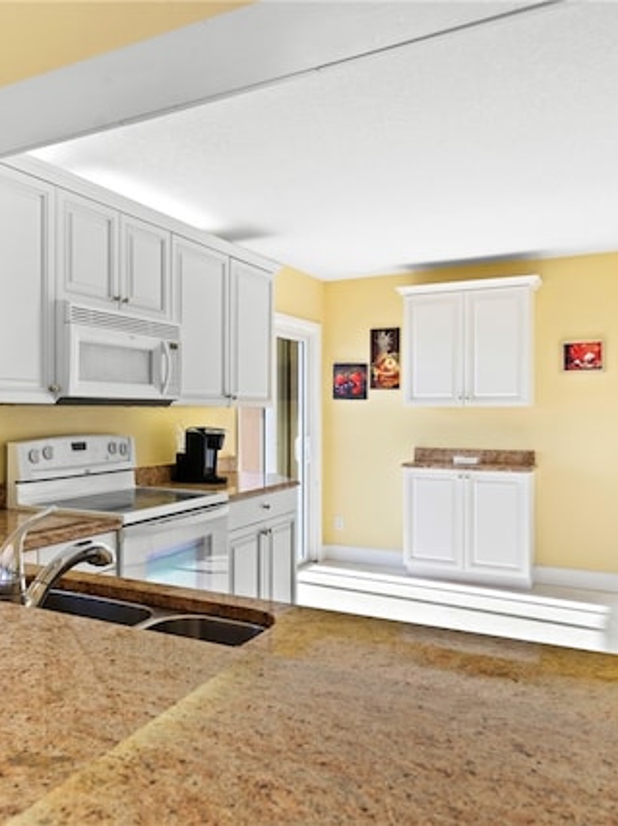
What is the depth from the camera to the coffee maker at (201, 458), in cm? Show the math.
Edge pixels: (198, 426), (198, 483)
Physical span across the view ~ 32.4 cm
Span in pixels = 483 - 426 = 57 px
Focal length ~ 640 px
Depth = focal length * physical span / span in pixels = 640 * 32.4 / 57 = 363.8 cm
